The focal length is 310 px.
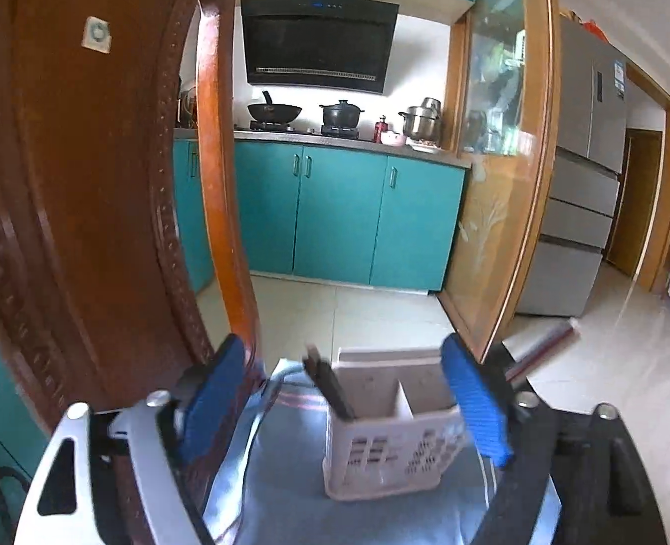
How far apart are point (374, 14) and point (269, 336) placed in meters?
1.84

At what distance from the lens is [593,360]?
1.12 m

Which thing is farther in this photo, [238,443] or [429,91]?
[429,91]

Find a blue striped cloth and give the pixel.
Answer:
(304, 524)

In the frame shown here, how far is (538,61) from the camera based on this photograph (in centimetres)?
77.8

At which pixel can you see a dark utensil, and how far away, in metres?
[330, 388], 0.192 metres

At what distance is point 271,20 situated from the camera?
1445 millimetres

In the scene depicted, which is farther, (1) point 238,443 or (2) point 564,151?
(2) point 564,151

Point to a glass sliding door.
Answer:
(498, 160)

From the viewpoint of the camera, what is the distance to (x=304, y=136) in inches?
54.71

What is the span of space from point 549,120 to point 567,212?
0.70 meters

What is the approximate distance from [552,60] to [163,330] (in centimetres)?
131.9

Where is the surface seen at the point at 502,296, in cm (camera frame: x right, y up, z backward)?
(68.3, -10.5, -112.5)

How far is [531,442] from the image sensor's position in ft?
0.18

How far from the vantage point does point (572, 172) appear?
119.5 centimetres

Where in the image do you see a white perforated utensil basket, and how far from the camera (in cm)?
(389, 455), 21.8 cm

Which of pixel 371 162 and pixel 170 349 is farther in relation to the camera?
pixel 371 162

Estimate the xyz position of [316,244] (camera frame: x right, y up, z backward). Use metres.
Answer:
(-0.099, 0.146, -1.592)

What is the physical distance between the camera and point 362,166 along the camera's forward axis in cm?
142.3

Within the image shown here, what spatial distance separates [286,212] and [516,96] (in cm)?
125.0

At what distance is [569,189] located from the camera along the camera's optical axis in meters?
1.23
